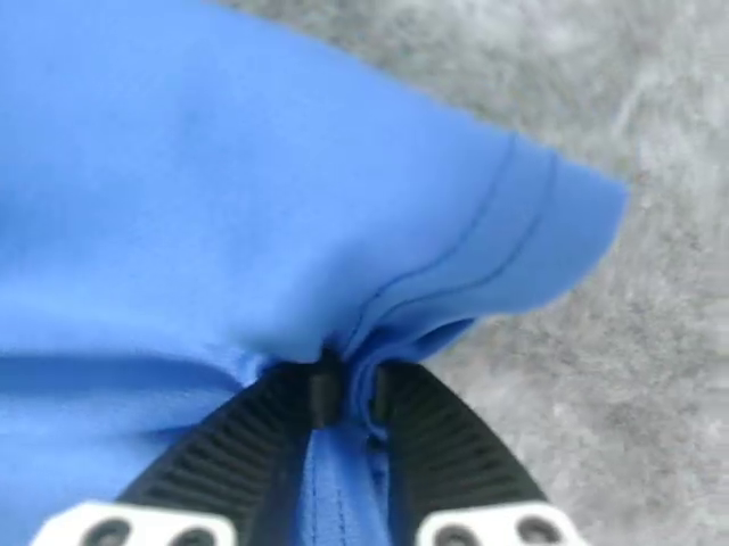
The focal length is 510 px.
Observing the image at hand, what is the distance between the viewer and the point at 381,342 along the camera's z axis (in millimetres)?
125

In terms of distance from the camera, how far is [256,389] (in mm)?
109

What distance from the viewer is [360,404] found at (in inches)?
4.79

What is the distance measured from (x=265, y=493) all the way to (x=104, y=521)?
0.94 inches

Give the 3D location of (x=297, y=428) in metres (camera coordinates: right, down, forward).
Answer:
(-0.016, 0.032, 0.106)

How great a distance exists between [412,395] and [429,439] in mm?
14

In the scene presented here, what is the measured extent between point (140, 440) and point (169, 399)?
13 millimetres

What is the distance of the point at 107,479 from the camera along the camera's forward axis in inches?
5.01

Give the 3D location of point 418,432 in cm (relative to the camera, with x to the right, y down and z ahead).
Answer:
(0.8, 3.1, 9.8)

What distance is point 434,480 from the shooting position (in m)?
0.087

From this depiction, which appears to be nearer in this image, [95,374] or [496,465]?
[496,465]

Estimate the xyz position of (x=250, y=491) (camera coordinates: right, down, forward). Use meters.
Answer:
(-0.021, 0.036, 0.084)

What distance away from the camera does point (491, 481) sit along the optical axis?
0.086 metres

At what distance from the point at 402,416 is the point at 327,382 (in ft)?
0.078

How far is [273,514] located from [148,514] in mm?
23

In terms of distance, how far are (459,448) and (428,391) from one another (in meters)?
0.018

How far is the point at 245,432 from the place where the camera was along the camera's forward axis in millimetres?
97

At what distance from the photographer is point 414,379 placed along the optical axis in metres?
0.115

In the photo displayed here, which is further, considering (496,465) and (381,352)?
(381,352)

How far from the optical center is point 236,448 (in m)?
0.093
